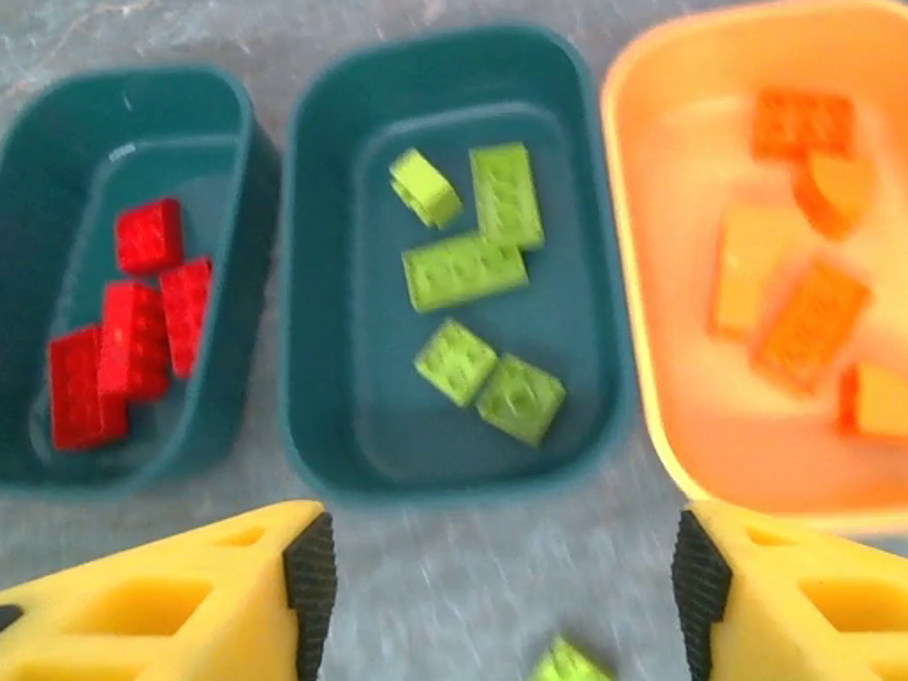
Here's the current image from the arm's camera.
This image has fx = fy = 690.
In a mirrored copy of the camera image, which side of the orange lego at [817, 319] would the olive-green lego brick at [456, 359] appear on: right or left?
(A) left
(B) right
B
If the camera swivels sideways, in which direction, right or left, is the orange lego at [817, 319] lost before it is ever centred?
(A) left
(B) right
A
